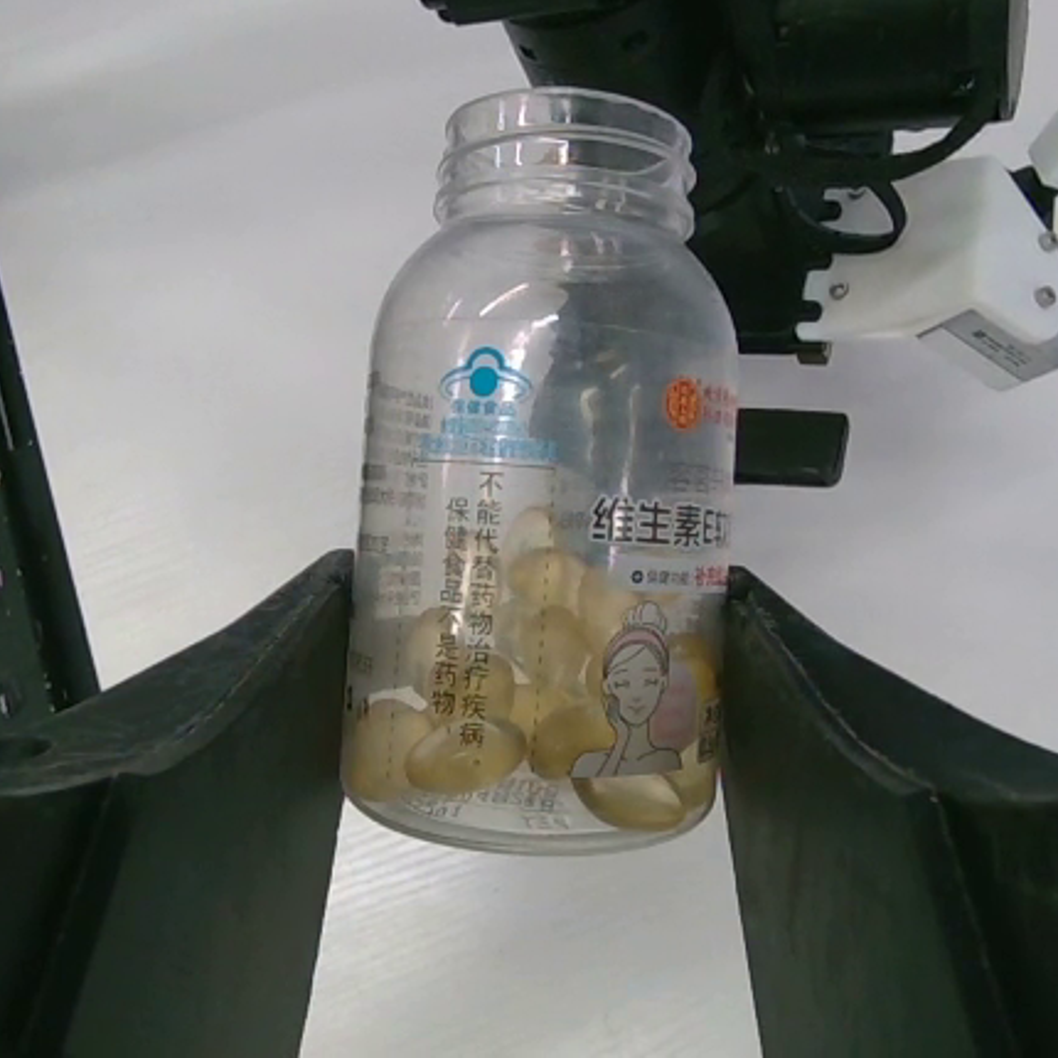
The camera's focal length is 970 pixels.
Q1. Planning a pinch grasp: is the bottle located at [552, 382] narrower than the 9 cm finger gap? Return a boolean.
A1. True

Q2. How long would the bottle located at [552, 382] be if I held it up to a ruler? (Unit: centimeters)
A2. 9.2

